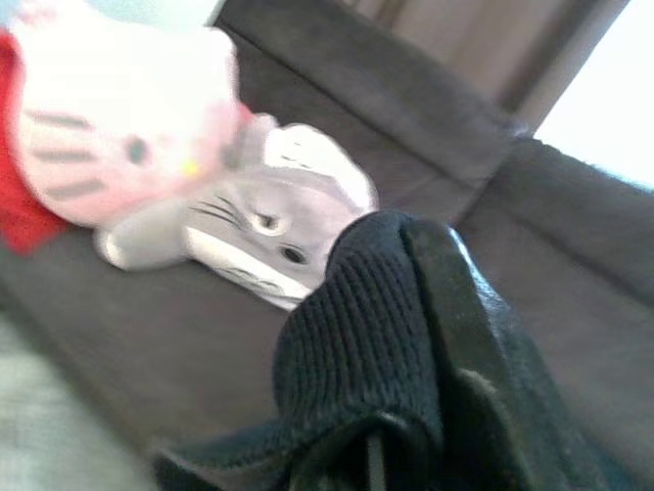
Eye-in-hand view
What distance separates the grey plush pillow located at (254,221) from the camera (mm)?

About 630mm.

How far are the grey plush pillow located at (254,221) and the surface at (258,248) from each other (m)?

Close to 0.041m.

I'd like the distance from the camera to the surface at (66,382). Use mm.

The depth is 890mm.

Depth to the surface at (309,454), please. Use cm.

6.9cm from the camera.

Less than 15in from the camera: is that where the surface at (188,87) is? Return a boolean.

false

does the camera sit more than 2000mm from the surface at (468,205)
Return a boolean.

false

